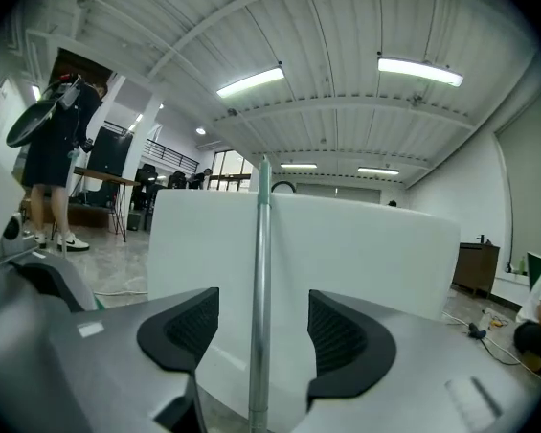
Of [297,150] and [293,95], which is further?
[297,150]

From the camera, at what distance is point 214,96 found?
88.79 inches

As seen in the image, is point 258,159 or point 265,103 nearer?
point 265,103

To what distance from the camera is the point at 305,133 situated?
10.354ft

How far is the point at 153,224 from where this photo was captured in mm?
356

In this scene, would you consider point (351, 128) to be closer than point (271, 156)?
Yes

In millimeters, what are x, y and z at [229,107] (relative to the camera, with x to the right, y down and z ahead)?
(-833, -2306, 2590)

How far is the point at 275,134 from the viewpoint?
3414mm

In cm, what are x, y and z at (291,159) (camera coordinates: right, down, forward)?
(65.6, -176.1, 430.5)

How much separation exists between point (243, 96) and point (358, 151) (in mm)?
3009

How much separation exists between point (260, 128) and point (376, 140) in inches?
106.18

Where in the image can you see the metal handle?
(260, 270)

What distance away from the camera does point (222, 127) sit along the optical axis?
127.66 inches

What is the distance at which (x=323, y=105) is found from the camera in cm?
202.0

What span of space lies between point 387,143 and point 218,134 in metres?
3.98

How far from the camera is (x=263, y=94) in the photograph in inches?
85.61

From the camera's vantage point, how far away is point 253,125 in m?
3.16

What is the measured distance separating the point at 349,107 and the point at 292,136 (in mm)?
1655
